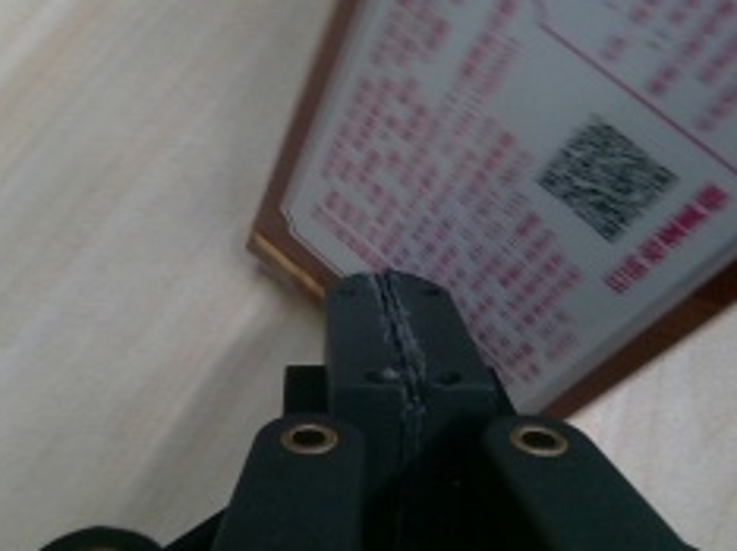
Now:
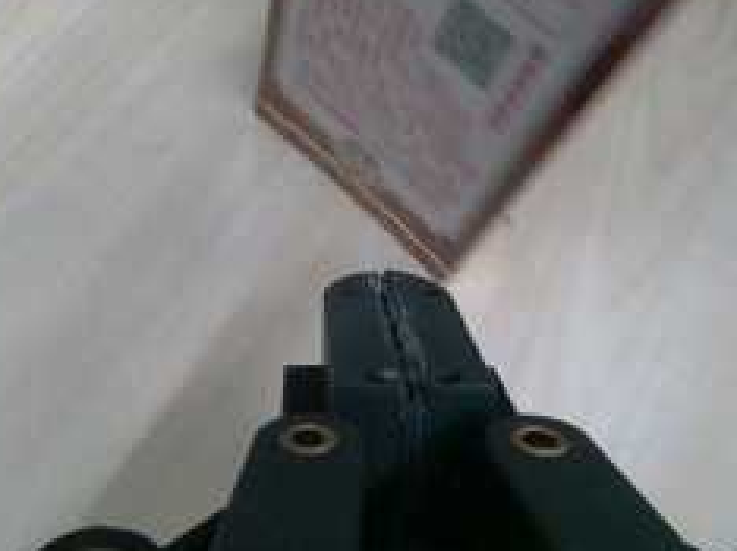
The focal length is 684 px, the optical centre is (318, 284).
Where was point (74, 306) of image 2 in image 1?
[76, 494]
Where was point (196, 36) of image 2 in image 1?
[206, 136]
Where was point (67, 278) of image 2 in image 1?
[67, 458]
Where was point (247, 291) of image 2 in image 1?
hidden
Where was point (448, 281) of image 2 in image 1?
hidden
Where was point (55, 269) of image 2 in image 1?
[52, 447]
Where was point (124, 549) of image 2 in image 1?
on the gripper
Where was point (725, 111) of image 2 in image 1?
out of view
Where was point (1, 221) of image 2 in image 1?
out of view
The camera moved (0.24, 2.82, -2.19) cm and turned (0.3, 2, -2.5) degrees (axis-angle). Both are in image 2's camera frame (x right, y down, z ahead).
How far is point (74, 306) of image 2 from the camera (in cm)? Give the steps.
In image 1: (76, 494)
Lens distortion: small
With the camera's turn undone = (76, 494) rotated by (-0.3, -2, 2.5) degrees = (39, 489)
Shift in y = 489 - 306 = 183 px
Pixels from centre = 489 - 284 = 205 px
Depth = (focal length * move down - pixels from centre * move ahead) / shift = (684 * 2.82 - 205 * (-2.19)) / 183 = (1928.88 - (-448.95)) / 183 = 2377.83 / 183 = 13.0 cm
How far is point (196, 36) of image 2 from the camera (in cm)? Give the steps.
In image 1: (206, 136)
Lens distortion: small
With the camera's turn undone = (206, 136) rotated by (-0.3, -2, 2.5) degrees = (188, 134)
Shift in y = 134 - 36 = 98 px
Pixels from centre = 134 - 284 = -150 px
Depth = (focal length * move down - pixels from centre * move ahead) / shift = (684 * 2.82 - (-150) * (-2.19)) / 98 = (1928.88 - 328.5) / 98 = 1600.38 / 98 = 16.3 cm
